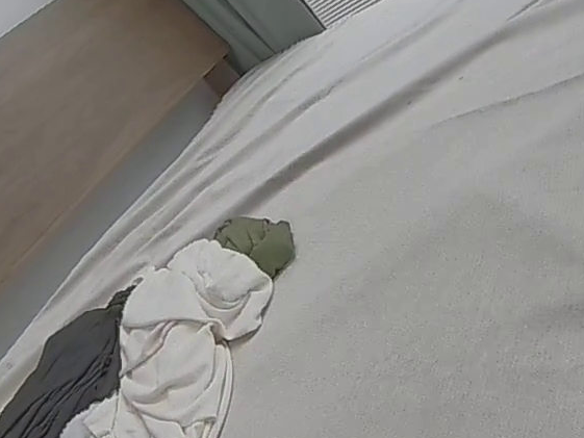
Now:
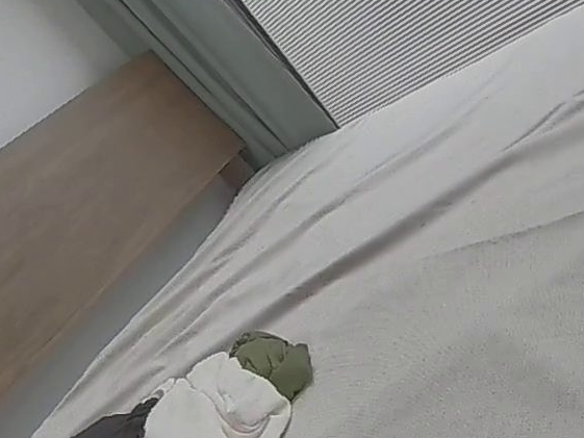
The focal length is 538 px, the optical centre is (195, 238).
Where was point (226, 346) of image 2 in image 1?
[208, 233]
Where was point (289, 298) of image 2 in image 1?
[273, 182]
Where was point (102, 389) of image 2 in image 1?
[86, 289]
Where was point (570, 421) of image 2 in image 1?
[567, 272]
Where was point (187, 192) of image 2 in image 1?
[171, 96]
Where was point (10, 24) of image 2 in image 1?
out of view
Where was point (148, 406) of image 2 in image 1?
[126, 293]
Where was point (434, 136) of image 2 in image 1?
[423, 25]
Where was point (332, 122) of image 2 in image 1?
[319, 23]
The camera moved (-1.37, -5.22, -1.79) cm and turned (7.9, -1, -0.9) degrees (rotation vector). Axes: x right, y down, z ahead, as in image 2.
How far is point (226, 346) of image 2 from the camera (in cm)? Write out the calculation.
In image 1: (208, 233)
Lens distortion: small
Without the rotation = (208, 233) rotated by (-7.9, 1, 0.9) degrees = (217, 308)
Disparity in y = 308 - 346 = -38 px
Pixels from centre = 308 - 238 = 70 px
Depth = (focal length * move down - pixels from centre * move ahead) / disparity = (538 * (-5.22) - 70 * (-1.79)) / (-38) = (-2808.36 - (-125.3)) / (-38) = -2683.06 / (-38) = 70.6 cm
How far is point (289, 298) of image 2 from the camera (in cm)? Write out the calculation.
In image 1: (273, 182)
Lens distortion: small
Without the rotation = (273, 182) rotated by (-7.9, 1, 0.9) degrees = (283, 258)
Disparity in y = 258 - 298 = -40 px
Pixels from centre = 258 - 238 = 20 px
Depth = (focal length * move down - pixels from centre * move ahead) / disparity = (538 * (-5.22) - 20 * (-1.79)) / (-40) = (-2808.36 - (-35.8)) / (-40) = -2772.56 / (-40) = 69.3 cm
